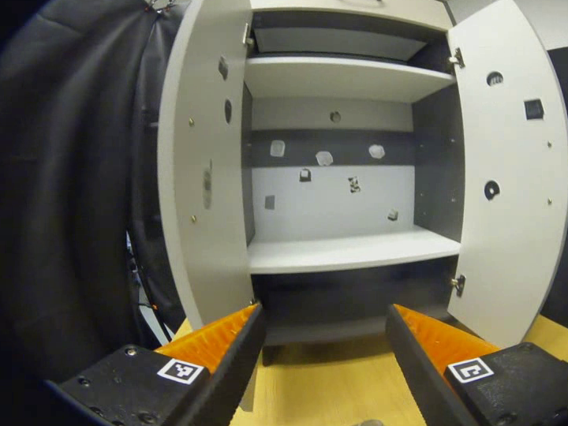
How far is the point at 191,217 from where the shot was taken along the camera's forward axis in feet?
0.703

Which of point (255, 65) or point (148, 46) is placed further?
point (148, 46)

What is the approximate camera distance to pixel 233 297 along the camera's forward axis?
321 millimetres

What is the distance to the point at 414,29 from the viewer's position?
37.7 cm

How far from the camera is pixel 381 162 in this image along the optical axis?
0.651m

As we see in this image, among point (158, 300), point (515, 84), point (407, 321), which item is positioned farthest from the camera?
point (158, 300)

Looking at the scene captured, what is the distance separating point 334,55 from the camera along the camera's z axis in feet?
2.013

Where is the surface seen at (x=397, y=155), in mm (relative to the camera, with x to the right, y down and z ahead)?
(318, -184, 645)

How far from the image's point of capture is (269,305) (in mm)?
616

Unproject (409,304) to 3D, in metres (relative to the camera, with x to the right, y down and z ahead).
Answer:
(0.300, 0.263, 0.530)

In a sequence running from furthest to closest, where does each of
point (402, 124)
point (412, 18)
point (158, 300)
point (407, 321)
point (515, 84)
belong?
point (158, 300)
point (402, 124)
point (412, 18)
point (515, 84)
point (407, 321)

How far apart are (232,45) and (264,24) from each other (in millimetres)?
259

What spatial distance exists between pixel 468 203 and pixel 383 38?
52.2cm

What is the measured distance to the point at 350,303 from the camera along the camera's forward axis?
588 millimetres

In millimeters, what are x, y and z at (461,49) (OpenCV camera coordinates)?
(356, -395, 319)

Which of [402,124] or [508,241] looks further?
[402,124]

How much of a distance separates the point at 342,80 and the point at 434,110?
251 millimetres

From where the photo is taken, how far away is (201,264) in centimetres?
23.0

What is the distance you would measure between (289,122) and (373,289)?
0.569m

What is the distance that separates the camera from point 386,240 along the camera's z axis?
57.1 centimetres

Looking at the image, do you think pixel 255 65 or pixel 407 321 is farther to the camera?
pixel 255 65

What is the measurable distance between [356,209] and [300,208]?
157 millimetres

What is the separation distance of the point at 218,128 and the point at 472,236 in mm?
495
